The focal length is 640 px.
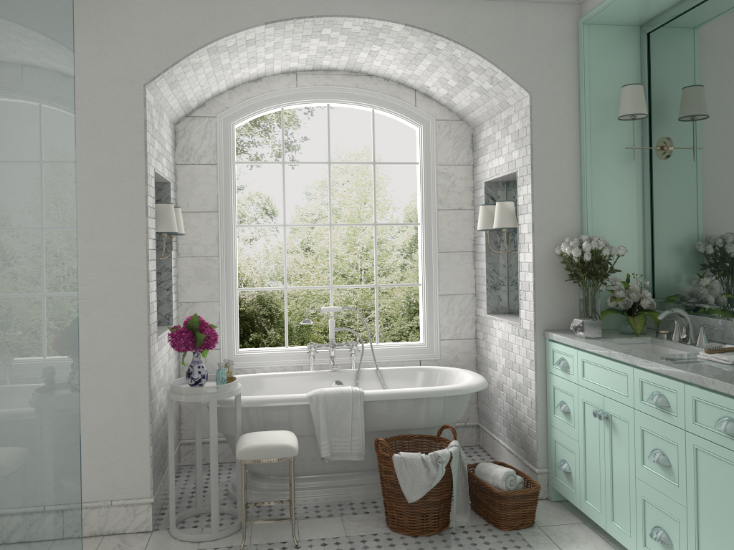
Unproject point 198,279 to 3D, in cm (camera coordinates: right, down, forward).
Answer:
(-136, 25, 513)

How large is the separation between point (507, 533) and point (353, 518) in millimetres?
956

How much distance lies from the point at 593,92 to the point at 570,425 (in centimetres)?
220

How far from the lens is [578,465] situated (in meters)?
3.86

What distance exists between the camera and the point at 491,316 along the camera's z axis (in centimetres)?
510

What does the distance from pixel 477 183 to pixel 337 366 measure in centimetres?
194

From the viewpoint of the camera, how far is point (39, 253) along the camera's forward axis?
7.43 ft

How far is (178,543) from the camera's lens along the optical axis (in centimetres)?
374

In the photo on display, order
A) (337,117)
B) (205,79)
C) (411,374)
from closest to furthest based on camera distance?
(205,79), (411,374), (337,117)

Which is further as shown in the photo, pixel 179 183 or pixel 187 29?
pixel 179 183

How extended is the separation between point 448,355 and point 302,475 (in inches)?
66.4

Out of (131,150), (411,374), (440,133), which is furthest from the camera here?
(440,133)

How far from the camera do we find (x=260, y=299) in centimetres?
1023

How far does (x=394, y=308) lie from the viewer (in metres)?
10.6

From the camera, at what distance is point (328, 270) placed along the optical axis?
10405 millimetres

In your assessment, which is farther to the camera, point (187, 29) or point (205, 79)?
point (205, 79)

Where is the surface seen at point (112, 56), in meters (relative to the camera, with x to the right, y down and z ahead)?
(-1.56, -1.17, 3.88)

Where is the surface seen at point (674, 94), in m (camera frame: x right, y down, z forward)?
(1.95, -0.97, 4.02)

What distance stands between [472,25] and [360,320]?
6.84 meters

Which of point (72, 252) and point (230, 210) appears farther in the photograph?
point (230, 210)

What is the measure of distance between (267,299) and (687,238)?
288 inches

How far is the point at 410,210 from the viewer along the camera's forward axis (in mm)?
10621

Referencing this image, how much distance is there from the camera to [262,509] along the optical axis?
13.8 feet
